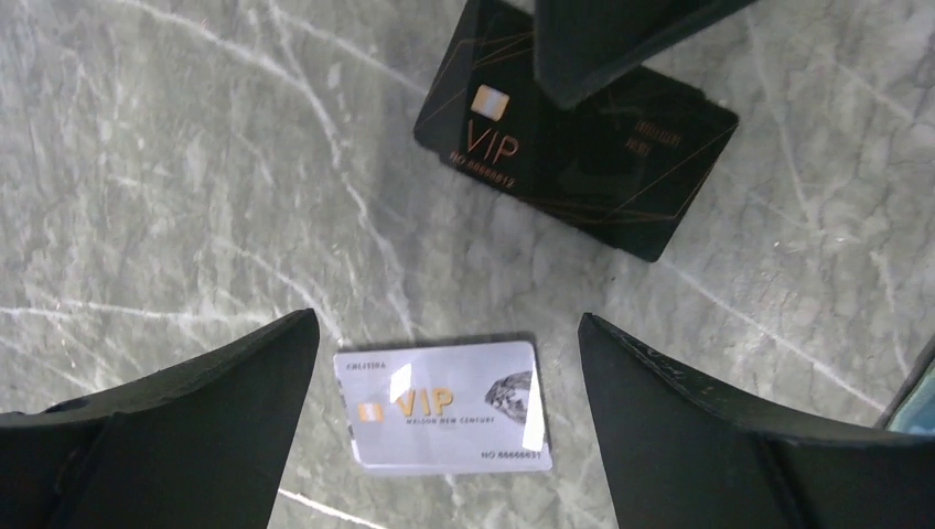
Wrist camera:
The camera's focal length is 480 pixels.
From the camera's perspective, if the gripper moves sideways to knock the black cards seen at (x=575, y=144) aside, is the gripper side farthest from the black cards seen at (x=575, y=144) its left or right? left
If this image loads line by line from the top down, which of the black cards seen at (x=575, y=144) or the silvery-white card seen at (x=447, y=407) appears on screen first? the black cards
